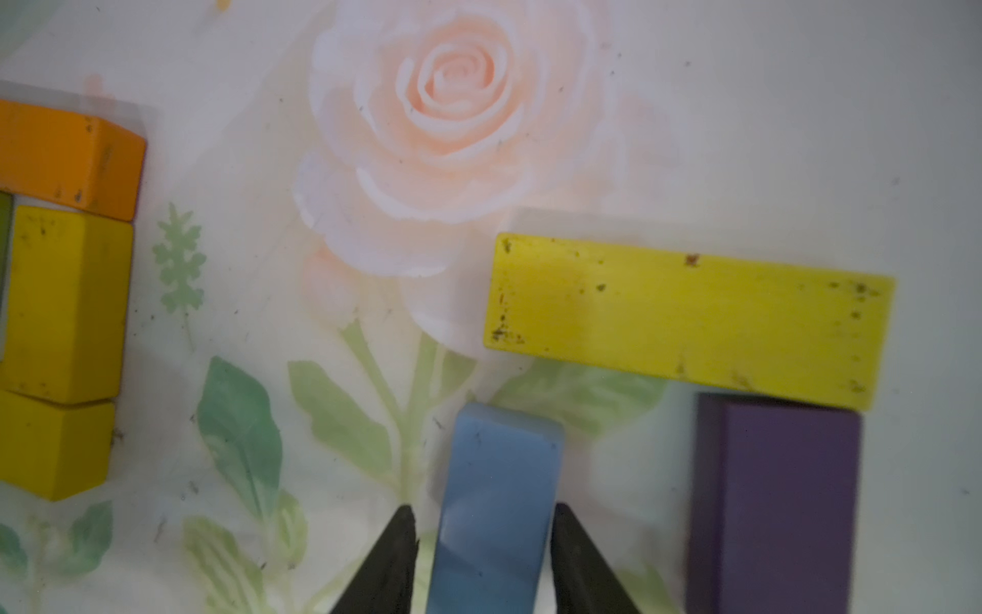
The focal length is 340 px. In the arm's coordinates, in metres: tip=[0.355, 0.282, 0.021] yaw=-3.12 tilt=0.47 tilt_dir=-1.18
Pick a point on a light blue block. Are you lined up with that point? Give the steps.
Light blue block: at (499, 466)
Going straight down, the gripper lands at: (484, 515)
Gap right in the picture ≈ 0.005 m
Gap up in the picture ≈ 0.016 m
Picture right, in the arm's axes = (cos(yaw), sin(yaw)) = (cos(-3.12), sin(-3.12)) = (-1.000, -0.022)
Picture up, in the arm's axes = (-sin(yaw), cos(yaw)) = (0.022, -1.000)
Move = gap right × picture right + gap up × picture up = 0.005 × (-1.000, -0.022) + 0.016 × (0.022, -1.000) = (-0.005, -0.016) m
Goal = tip + move = (0.355, 0.282) + (-0.005, -0.016) = (0.350, 0.266) m
Distance to move = √((-0.005)² + (-0.016)²) = 0.017 m
Lined up (within 0.02 m)? 0.017 < 0.02, so yes
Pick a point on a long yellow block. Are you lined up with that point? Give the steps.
Long yellow block: at (686, 313)
Going straight down, the gripper lands at: (484, 515)
Gap right in the picture ≈ 0.049 m
Gap up in the picture ≈ 0.052 m
Picture right, in the arm's axes = (cos(yaw), sin(yaw)) = (cos(-3.12), sin(-3.12)) = (-1.000, -0.022)
Picture up, in the arm's axes = (-sin(yaw), cos(yaw)) = (0.022, -1.000)
Move = gap right × picture right + gap up × picture up = 0.049 × (-1.000, -0.022) + 0.052 × (0.022, -1.000) = (-0.048, -0.053) m
Goal = tip + move = (0.355, 0.282) + (-0.048, -0.053) = (0.307, 0.229) m
Distance to move = √((-0.048)² + (-0.053)²) = 0.072 m
Lined up (within 0.02 m)? 0.072 ≥ 0.02, so no
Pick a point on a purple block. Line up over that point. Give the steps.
Purple block: at (781, 505)
Going straight down, the gripper lands at: (484, 515)
Gap right in the picture ≈ 0.071 m
Gap up in the picture ≈ 0.010 m
Picture right, in the arm's axes = (cos(yaw), sin(yaw)) = (cos(-3.12), sin(-3.12)) = (-1.000, -0.022)
Picture up, in the arm's axes = (-sin(yaw), cos(yaw)) = (0.022, -1.000)
Move = gap right × picture right + gap up × picture up = 0.071 × (-1.000, -0.022) + 0.010 × (0.022, -1.000) = (-0.071, -0.012) m
Goal = tip + move = (0.355, 0.282) + (-0.071, -0.012) = (0.284, 0.270) m
Distance to move = √((-0.071)² + (-0.012)²) = 0.072 m
Lined up already (within 0.02 m)? 0.072 ≥ 0.02, so no
